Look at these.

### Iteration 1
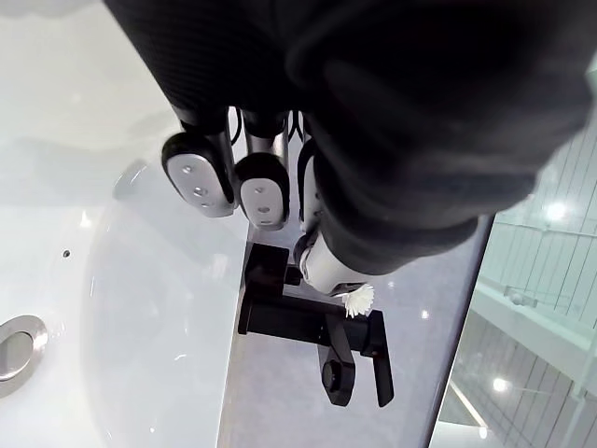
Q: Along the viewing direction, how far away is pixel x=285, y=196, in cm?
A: 10.9 cm

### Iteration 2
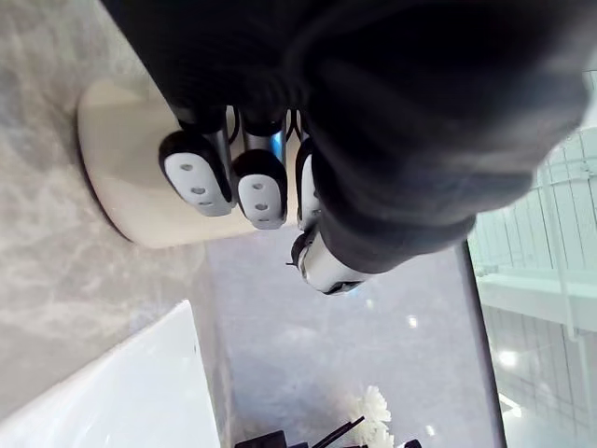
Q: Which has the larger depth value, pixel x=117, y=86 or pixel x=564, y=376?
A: pixel x=564, y=376
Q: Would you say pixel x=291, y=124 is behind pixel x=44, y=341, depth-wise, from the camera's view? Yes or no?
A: yes
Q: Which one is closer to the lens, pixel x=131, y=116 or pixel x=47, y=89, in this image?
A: pixel x=47, y=89
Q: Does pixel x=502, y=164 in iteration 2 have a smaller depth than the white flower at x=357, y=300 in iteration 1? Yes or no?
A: yes
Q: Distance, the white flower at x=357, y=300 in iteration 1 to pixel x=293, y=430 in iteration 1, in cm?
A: 27.7 cm
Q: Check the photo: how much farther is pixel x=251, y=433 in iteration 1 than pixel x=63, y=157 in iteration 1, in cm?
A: 25.2 cm
